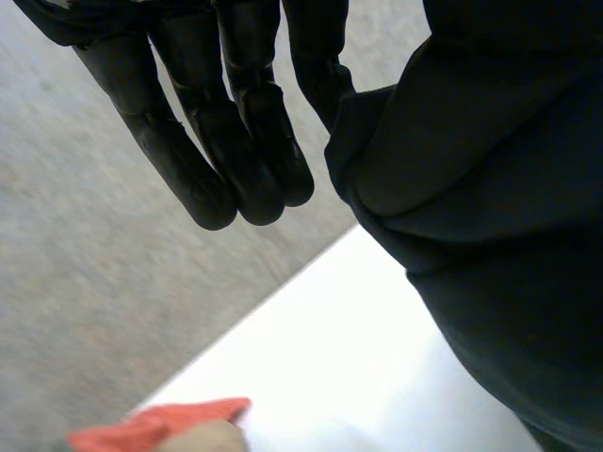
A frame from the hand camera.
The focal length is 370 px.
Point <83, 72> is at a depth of 54.0 centimeters.
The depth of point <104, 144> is 56.3 centimeters.
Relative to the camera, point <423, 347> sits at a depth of 40.7 centimeters.
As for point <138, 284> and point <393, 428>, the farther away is point <138, 284>.
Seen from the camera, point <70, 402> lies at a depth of 57.4 centimeters.
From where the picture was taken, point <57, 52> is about 52.4 centimeters away.
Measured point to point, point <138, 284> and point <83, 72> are 33.2 centimeters apart.
